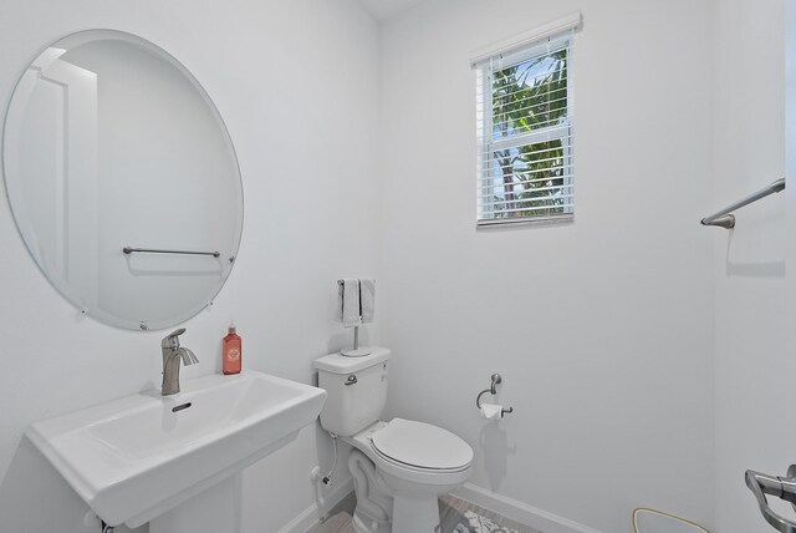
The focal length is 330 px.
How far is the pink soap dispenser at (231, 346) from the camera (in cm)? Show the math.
Opposite edges: (231, 324), (231, 375)
Physical span: about 19.0 cm
Span in pixels = 375 - 324 = 51 px
Depth = focal length * physical span / span in pixels = 330 * 19.0 / 51 = 122.9 cm
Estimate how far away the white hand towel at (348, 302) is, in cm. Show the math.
Opposite edges: (350, 279), (350, 326)
Physical span: about 23.8 cm
Span in pixels = 326 - 279 = 47 px
Depth = focal length * physical span / span in pixels = 330 * 23.8 / 47 = 167.1 cm
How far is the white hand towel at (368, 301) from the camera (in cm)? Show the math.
Opposite edges: (367, 279), (367, 323)
Physical span: about 23.4 cm
Span in pixels = 323 - 279 = 44 px
Depth = focal length * physical span / span in pixels = 330 * 23.4 / 44 = 175.5 cm
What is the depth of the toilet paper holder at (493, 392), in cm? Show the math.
Opposite edges: (492, 373), (507, 414)
Physical span: about 22.2 cm
Span in pixels = sqrt((507 - 492)^2 + (414 - 373)^2) = 44 px
Depth = focal length * physical span / span in pixels = 330 * 22.2 / 44 = 166.5 cm
